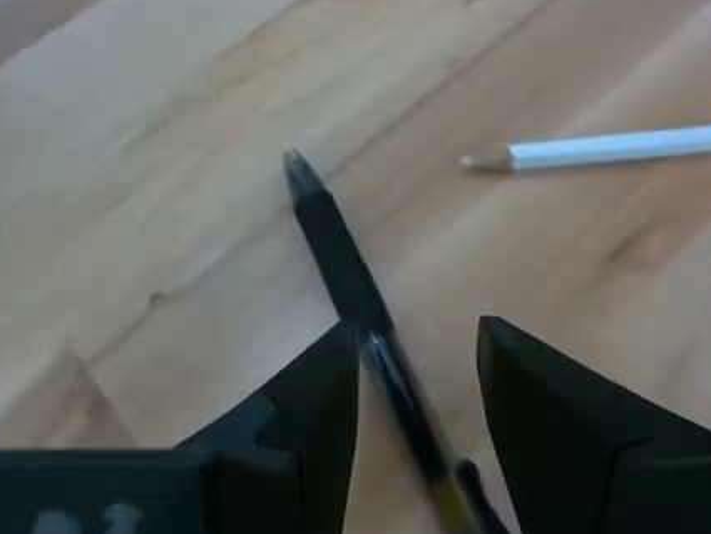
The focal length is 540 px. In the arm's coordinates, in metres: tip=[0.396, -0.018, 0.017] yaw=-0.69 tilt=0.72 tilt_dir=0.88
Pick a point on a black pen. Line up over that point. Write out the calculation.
Black pen: at (345, 268)
Spot straight below the gripper: (408, 359)
Gap right in the picture ~ -0.014 m
Gap up in the picture ~ 0.022 m
Picture right, in the arm's axes = (cos(yaw), sin(yaw)) = (cos(-0.69), sin(-0.69)) = (0.771, -0.637)
Picture up, in the arm's axes = (-sin(yaw), cos(yaw)) = (0.637, 0.771)
Move = gap right * picture right + gap up * picture up = -0.014 * (0.771, -0.637) + 0.022 * (0.637, 0.771) = (0.003, 0.026) m
Goal = tip + move = (0.396, -0.018) + (0.003, 0.026) = (0.399, 0.008) m
Length of the move = sqrt(0.003**2 + 0.026**2) = 0.026 m
Lined up before the move (within 0.02 m)? 0.026 >= 0.02, so no
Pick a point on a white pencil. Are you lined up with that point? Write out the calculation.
White pencil: at (695, 141)
Spot straight below the gripper: (408, 359)
Gap right in the picture ~ 0.079 m
Gap up in the picture ~ 0.057 m
Picture right, in the arm's axes = (cos(yaw), sin(yaw)) = (cos(-0.69), sin(-0.69)) = (0.771, -0.637)
Picture up, in the arm's axes = (-sin(yaw), cos(yaw)) = (0.637, 0.771)
Move = gap right * picture right + gap up * picture up = 0.079 * (0.771, -0.637) + 0.057 * (0.637, 0.771) = (0.097, -0.006) m
Goal = tip + move = (0.396, -0.018) + (0.097, -0.006) = (0.493, -0.024) m
Length of the move = sqrt(0.097**2 + (-0.006)**2) = 0.097 m
Lined up (within 0.02 m)? 0.097 >= 0.02, so no
